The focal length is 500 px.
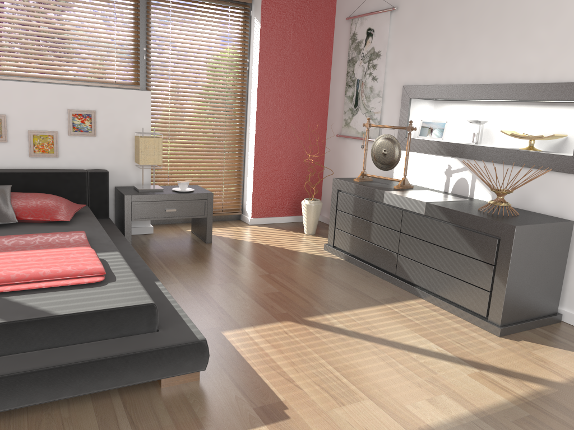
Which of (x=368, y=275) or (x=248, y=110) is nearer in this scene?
(x=368, y=275)

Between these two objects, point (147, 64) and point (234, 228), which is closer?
point (147, 64)

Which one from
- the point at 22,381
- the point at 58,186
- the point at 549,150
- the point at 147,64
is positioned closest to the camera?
the point at 22,381

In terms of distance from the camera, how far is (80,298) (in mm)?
2041

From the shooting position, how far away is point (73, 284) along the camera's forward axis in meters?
2.14

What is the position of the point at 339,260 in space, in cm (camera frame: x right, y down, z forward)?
(41, 35, 386)

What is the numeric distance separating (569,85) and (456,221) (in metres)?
1.00

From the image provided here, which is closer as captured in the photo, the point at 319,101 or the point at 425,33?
the point at 425,33

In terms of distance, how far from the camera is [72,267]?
2.25 m

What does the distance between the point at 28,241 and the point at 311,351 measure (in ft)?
5.31

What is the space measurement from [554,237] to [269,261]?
6.24 feet

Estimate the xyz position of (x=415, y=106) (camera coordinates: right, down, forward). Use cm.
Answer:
(104, -88, 401)

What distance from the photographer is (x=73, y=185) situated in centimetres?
376

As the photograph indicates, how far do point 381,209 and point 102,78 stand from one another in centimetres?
257

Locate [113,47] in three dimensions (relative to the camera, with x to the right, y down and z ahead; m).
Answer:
(-1.44, -1.38, 4.11)

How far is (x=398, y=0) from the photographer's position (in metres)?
4.05

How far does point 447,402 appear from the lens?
2012mm

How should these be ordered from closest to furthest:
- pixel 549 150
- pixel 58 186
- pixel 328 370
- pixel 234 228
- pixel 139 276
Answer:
pixel 328 370 → pixel 139 276 → pixel 549 150 → pixel 58 186 → pixel 234 228

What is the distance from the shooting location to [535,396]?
2099 mm

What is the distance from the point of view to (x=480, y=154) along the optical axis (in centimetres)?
339

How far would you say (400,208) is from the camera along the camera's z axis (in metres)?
3.35

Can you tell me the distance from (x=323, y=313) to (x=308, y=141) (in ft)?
8.29

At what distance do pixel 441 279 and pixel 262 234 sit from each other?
74.4 inches
